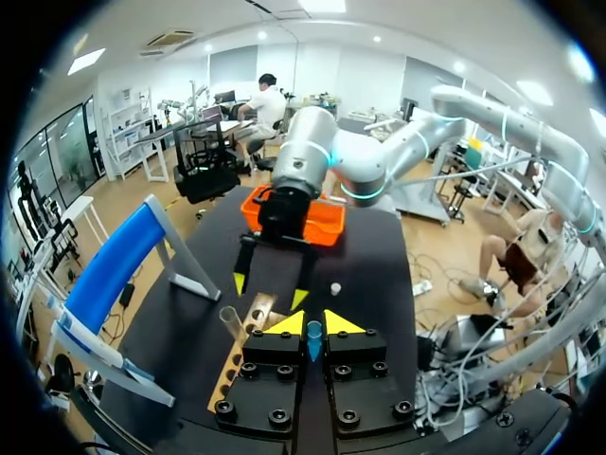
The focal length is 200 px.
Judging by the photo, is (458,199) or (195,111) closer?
(195,111)

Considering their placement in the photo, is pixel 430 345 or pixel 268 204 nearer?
pixel 268 204

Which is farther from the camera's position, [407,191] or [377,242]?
[407,191]

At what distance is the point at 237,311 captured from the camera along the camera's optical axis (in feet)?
1.363

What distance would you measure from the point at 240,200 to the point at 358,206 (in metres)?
0.482

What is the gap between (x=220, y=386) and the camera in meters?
0.224

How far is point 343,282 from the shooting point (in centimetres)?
50.1

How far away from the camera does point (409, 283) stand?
20.06 inches

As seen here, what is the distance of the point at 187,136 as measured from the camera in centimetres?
129.1

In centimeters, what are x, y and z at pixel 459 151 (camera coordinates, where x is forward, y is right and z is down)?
(275.3, 272.1, -159.9)

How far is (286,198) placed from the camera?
0.298 metres

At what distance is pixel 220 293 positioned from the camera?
0.433m

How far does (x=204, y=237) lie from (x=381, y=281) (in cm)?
54.0

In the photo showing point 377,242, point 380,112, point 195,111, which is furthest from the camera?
point 380,112

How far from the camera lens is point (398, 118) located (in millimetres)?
3951

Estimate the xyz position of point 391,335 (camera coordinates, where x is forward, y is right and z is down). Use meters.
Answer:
(0.398, 0.179, 0.224)

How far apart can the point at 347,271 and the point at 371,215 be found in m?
0.294

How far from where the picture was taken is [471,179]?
6.709 feet

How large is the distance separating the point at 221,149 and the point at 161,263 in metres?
1.113

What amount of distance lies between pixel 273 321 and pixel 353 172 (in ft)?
1.100

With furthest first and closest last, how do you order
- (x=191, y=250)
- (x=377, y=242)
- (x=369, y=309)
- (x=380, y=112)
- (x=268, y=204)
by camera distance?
(x=380, y=112) > (x=377, y=242) > (x=191, y=250) > (x=369, y=309) > (x=268, y=204)

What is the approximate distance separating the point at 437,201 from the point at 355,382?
2.792 metres

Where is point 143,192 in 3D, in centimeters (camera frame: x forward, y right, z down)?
(214.3, -251.9, -65.9)
